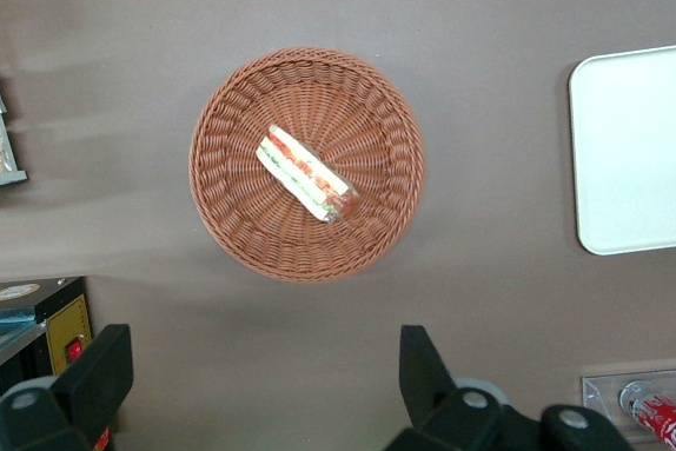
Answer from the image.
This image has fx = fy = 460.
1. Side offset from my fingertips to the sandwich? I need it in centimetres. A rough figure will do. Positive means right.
2
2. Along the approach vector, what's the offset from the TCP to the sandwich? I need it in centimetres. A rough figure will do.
37
